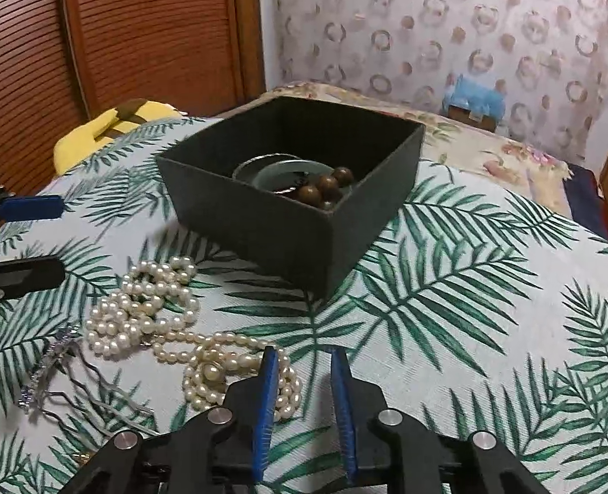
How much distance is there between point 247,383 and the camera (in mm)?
91

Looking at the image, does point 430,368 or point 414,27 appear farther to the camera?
point 414,27

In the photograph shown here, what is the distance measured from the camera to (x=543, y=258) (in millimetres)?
172

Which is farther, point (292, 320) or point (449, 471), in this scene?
point (292, 320)

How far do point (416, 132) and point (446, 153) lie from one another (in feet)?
2.885

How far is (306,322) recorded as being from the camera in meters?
0.149

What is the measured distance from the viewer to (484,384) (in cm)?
11.6

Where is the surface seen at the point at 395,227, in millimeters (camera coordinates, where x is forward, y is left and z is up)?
(197, -60, 14)

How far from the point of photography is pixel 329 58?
186.3 centimetres

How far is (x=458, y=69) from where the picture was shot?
151.1 cm

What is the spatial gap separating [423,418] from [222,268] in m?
0.135

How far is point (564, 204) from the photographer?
0.734 m

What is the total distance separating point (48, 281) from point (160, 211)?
12.1cm

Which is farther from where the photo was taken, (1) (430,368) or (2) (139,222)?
(2) (139,222)

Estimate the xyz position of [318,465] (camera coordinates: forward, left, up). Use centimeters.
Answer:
(9.8, -0.6, -8.4)

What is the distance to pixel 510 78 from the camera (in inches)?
53.25

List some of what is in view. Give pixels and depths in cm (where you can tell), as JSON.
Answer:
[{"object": "black box", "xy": [291, 193]}, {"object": "pearl necklaces", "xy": [166, 324]}, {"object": "leaf-print desk", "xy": [481, 344], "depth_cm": 13.2}]

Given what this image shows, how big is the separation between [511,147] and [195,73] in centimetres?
125.3
